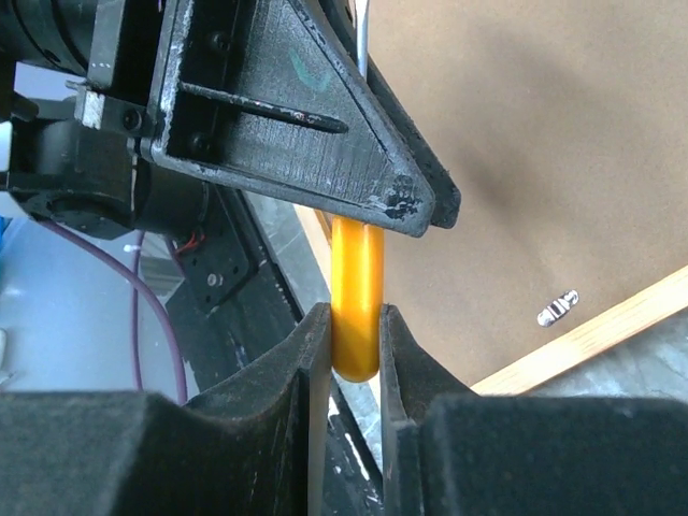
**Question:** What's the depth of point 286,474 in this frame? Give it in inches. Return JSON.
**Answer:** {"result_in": 2.6}

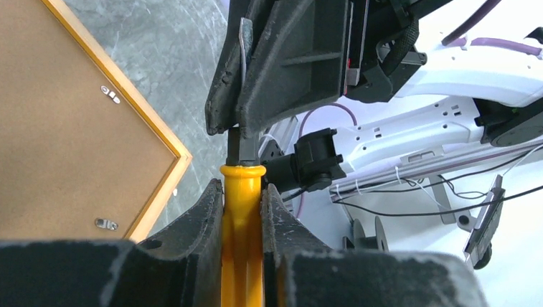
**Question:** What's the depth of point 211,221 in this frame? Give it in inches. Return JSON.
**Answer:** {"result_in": 3.7}

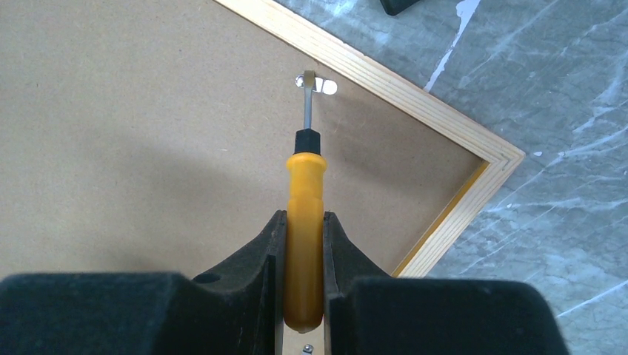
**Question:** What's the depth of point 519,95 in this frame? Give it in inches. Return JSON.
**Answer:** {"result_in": 7.2}

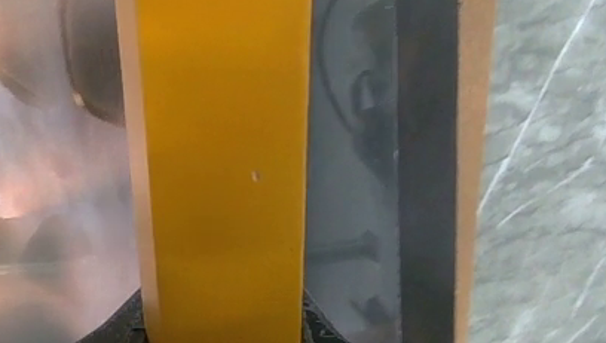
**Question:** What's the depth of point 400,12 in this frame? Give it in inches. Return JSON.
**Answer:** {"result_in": 7.9}

